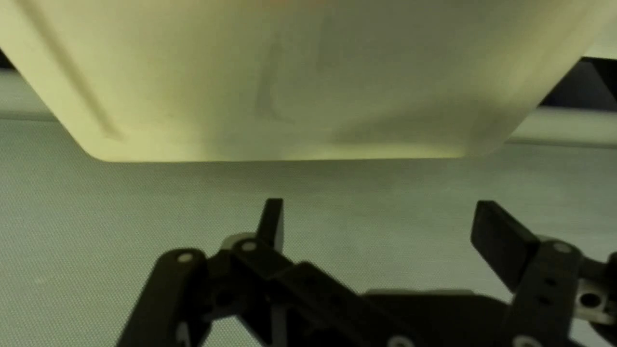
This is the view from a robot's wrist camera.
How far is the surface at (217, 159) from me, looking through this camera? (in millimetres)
approximately 169 mm
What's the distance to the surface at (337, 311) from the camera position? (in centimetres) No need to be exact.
approximately 8 cm
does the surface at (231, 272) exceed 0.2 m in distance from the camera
no
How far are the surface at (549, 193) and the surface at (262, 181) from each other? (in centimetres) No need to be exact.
approximately 22 cm
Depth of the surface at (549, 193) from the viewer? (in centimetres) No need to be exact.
approximately 28 cm
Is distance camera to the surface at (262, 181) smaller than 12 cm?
no
